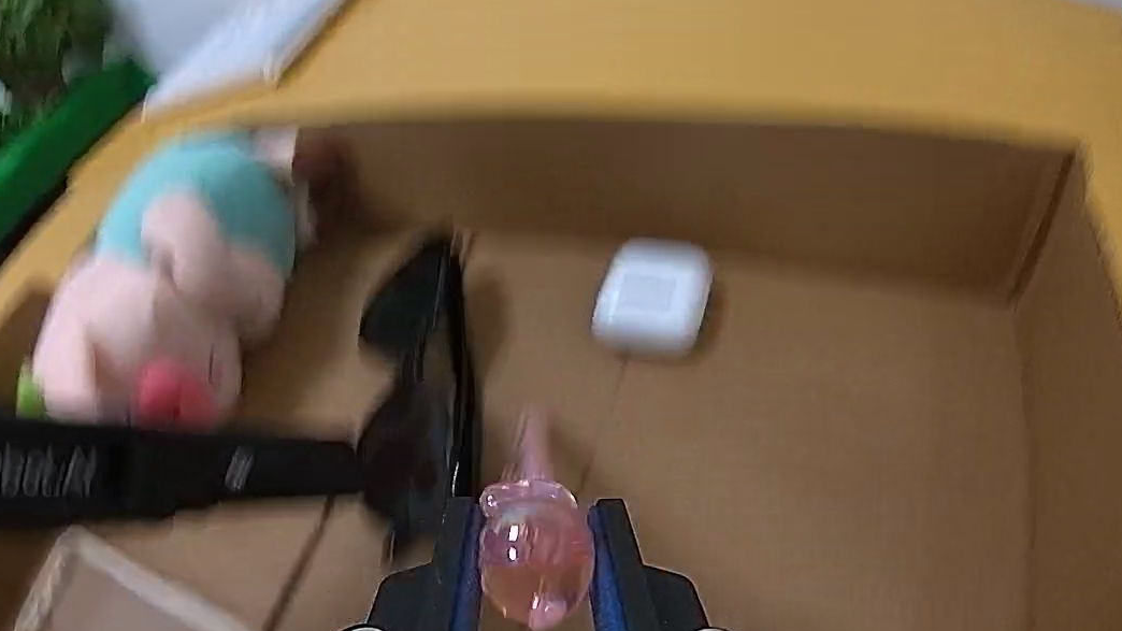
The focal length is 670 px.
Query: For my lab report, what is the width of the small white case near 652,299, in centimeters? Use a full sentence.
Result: Width-wise, the small white case near 652,299 comes in at 4.1 cm.
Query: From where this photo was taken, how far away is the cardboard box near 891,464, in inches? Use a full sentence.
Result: The depth of the cardboard box near 891,464 is 8.1 in.
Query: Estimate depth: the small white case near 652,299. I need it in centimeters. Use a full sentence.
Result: The range from the camera to the small white case near 652,299 is 25.1 cm.
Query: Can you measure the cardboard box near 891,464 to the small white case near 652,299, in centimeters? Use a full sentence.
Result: The small white case near 652,299 lies at a distance from the cardboard box near 891,464 of about 10.9 cm.
